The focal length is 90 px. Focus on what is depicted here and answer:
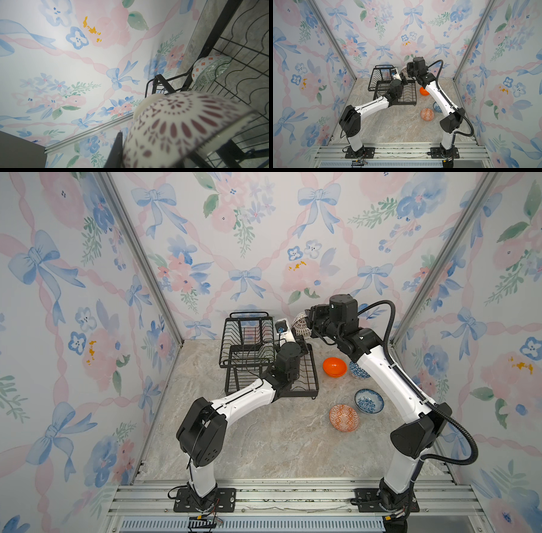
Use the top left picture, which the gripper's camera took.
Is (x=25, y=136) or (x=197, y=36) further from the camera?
(x=25, y=136)

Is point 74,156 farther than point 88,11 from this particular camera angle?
Yes

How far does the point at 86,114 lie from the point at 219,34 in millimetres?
686

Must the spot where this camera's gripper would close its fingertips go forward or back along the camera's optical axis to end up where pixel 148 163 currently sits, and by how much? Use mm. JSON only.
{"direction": "back", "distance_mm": 45}

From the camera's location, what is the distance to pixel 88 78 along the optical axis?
40.7 centimetres

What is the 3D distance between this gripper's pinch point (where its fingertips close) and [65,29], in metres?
0.315

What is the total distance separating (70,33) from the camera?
0.915ft

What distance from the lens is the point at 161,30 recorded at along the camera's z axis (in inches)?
14.36

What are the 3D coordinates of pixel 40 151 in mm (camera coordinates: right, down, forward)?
(-557, 408, 603)

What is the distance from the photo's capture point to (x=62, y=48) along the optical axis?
297 millimetres

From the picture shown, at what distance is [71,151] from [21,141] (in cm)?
27.9

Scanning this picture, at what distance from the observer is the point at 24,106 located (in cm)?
39.7

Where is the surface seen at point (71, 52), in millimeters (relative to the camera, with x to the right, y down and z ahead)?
(-186, -100, 315)

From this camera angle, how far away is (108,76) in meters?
0.436

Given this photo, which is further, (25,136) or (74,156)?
(74,156)

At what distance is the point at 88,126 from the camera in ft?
2.200

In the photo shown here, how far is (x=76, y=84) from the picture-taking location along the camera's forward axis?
0.410 meters

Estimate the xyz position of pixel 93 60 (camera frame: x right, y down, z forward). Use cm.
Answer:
(-12.7, -8.5, 36.0)

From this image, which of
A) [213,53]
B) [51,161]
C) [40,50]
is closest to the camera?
[40,50]

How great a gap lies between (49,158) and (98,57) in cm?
75.0

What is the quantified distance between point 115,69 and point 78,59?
0.146 metres

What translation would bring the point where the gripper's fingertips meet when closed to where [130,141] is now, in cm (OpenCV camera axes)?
(0.3, -1.3, -2.9)

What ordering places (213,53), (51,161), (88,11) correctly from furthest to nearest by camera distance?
1. (51,161)
2. (213,53)
3. (88,11)

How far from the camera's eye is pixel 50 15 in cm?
23.8

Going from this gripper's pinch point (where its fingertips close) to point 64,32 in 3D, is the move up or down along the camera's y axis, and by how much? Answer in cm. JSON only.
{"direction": "up", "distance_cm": 19.1}

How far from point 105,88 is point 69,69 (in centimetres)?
18.1
